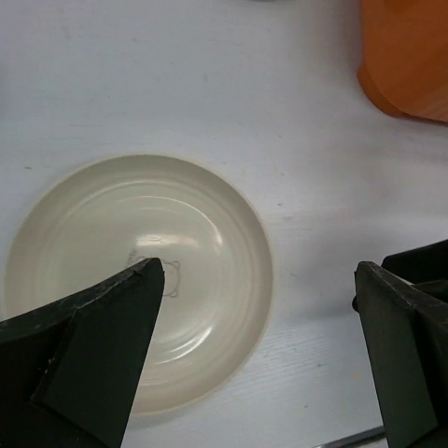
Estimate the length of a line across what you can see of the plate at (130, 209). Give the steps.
Physical span: about 21.0 cm
Edges: (45, 196), (251, 351)
Apparent span = sqrt((251 - 45)^2 + (351 - 196)^2) = 258 px
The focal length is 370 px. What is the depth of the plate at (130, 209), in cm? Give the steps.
Distance = focal length * physical span / apparent span = 370 * 21.0 / 258 = 30.1 cm
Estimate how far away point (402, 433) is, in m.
0.097
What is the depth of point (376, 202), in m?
0.389
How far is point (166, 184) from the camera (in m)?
0.317
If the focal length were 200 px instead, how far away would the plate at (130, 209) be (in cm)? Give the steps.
Distance = focal length * physical span / apparent span = 200 * 21.0 / 258 = 16.3 cm
